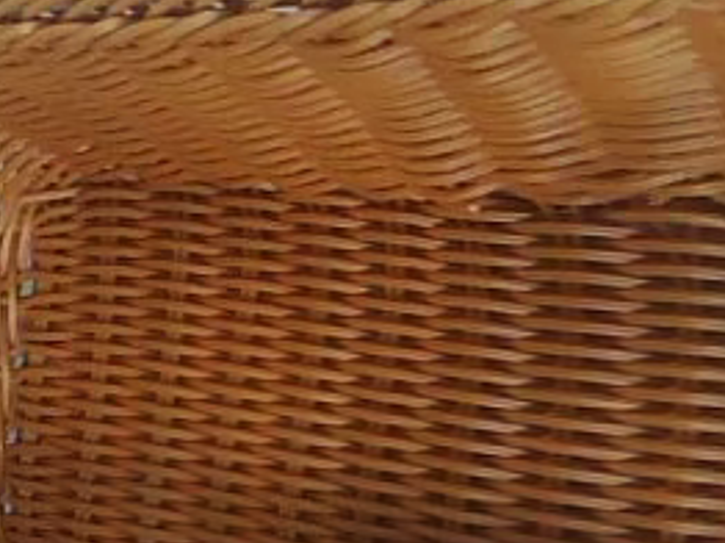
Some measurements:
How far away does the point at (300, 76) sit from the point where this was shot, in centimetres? roughly 29 cm
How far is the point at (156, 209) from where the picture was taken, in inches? roughly 15 in
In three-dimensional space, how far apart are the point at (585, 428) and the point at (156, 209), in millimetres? roughly 128 mm
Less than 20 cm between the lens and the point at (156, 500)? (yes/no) no
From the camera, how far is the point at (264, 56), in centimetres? roughly 28 cm
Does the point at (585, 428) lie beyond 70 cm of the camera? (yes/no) no
